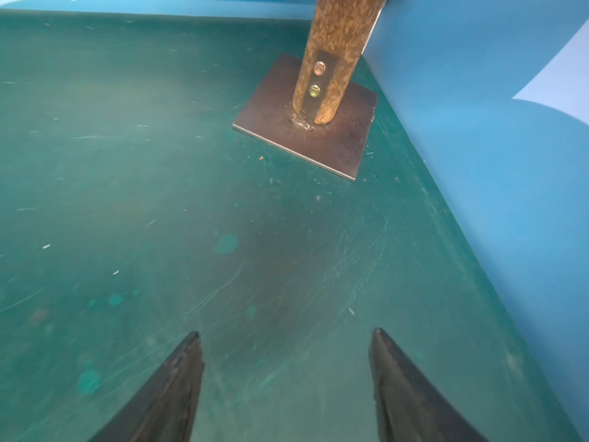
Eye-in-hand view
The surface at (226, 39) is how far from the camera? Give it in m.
0.337 metres

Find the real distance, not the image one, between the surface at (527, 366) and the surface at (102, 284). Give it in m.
0.357 metres

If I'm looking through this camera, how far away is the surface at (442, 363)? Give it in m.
0.215 metres

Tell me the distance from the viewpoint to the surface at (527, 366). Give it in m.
0.233 metres

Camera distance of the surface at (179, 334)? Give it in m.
0.179 metres

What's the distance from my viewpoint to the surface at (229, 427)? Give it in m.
0.165 metres

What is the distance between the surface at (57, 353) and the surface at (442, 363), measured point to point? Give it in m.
0.284 metres

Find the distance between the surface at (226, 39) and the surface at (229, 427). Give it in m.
0.409 metres

